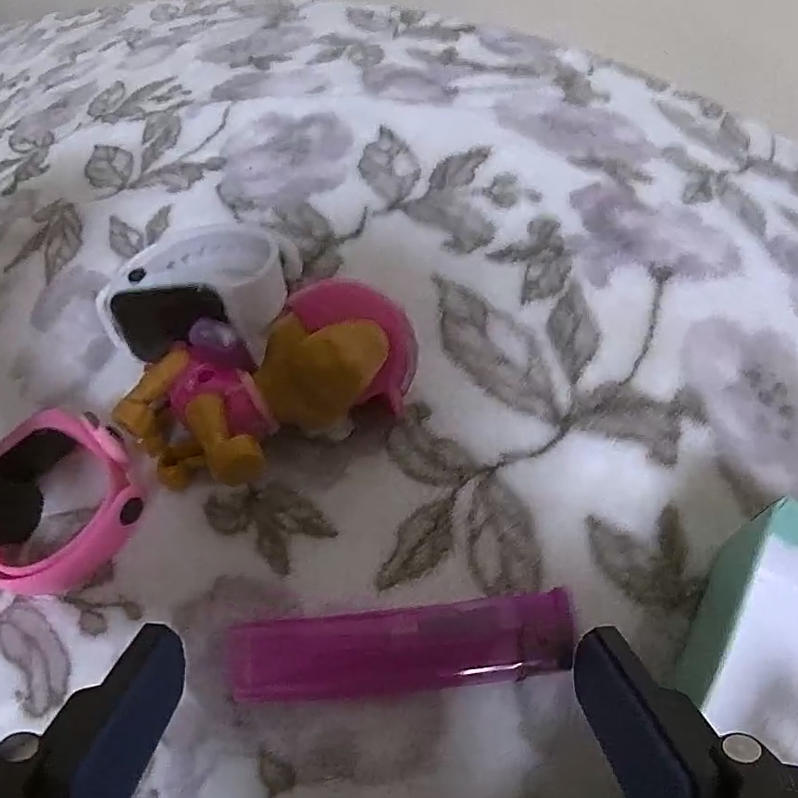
Query: To bring the purple lighter over to the pink watch, does the robot need to move it down or up in the image?
Result: Up
Query: If we moved the pink watch instead of the camera, which way sideways would it need to go to be horizontally centred in the photo?
Result: Right
Query: Keeping the purple lighter where it is, which way must the pink watch be moved to reach it, right or left?
Result: Right
